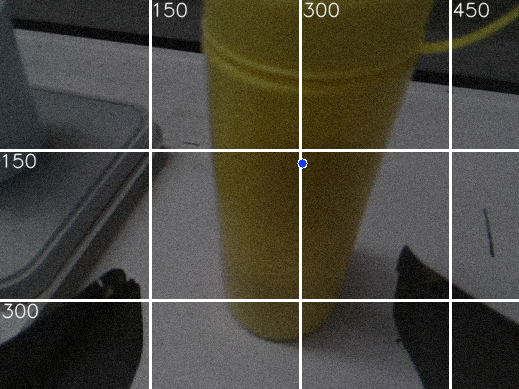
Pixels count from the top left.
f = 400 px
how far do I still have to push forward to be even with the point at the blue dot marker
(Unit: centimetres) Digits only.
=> 1.5
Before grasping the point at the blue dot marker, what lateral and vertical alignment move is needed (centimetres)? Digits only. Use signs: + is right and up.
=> (+1.0, +3.5)
